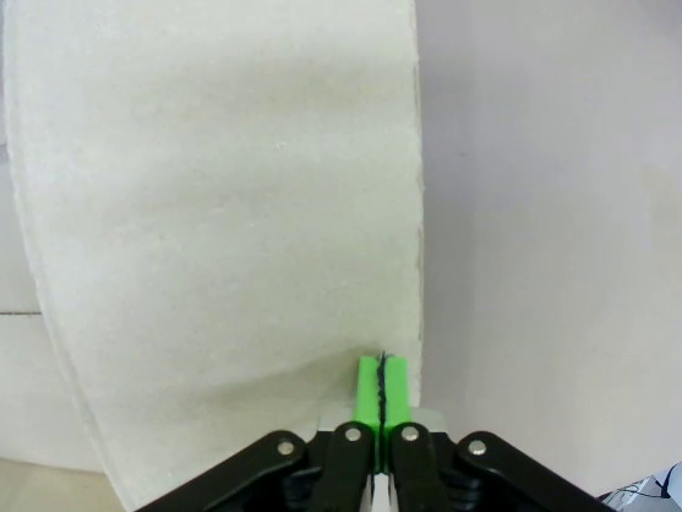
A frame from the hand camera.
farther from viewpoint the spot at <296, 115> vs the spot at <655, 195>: The spot at <655, 195>.
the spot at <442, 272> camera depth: 0.221 metres.
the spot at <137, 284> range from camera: 0.116 metres.
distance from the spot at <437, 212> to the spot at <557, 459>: 0.218 metres.
